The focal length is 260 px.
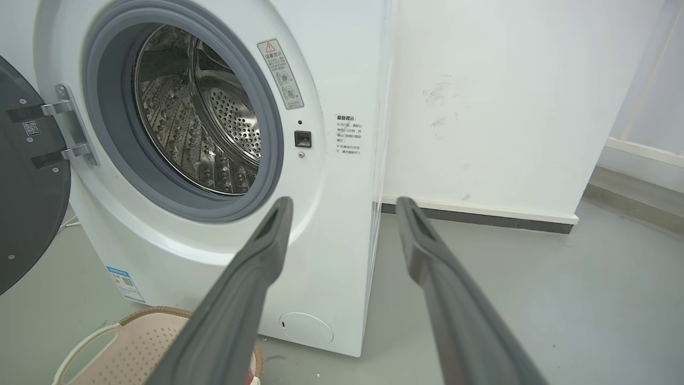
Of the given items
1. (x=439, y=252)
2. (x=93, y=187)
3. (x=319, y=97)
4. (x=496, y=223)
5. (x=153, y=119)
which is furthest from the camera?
(x=496, y=223)

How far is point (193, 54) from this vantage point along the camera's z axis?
2.287 feet

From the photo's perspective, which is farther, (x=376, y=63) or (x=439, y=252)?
(x=376, y=63)

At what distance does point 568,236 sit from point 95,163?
1347mm

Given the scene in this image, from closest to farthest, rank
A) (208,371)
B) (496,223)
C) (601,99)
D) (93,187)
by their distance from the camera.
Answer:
1. (208,371)
2. (93,187)
3. (601,99)
4. (496,223)

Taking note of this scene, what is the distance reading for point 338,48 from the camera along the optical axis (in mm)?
274

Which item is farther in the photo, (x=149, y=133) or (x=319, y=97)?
(x=149, y=133)

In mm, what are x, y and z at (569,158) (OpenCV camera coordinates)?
(722, -99, 803)

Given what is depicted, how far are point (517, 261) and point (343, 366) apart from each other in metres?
0.622

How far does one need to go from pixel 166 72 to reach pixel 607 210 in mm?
1609

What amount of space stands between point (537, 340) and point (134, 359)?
0.859 meters

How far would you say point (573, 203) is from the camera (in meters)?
0.858

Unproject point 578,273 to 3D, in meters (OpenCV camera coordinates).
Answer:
(0.715, 0.250, 0.757)

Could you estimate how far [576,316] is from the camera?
2.081 ft

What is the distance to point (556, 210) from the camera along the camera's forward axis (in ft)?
2.899

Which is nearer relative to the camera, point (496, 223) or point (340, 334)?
point (340, 334)

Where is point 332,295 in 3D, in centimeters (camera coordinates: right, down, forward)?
(-1.4, 18.5, 46.1)

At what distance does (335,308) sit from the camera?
47.8 centimetres

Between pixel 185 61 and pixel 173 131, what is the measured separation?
0.653 ft

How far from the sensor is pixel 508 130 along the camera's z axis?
2.657 feet

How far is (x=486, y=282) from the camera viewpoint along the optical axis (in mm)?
740

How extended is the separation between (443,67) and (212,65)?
25.99 inches

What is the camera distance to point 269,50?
30.8 centimetres
